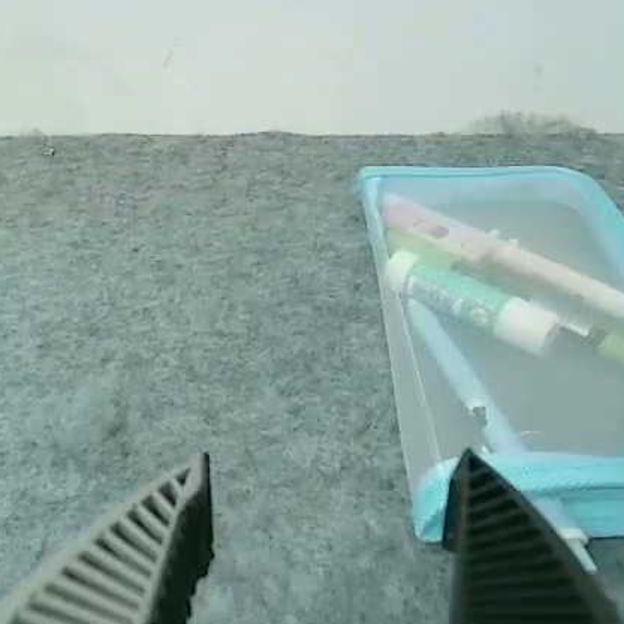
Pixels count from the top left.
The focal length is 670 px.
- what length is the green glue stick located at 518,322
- 8.0 centimeters
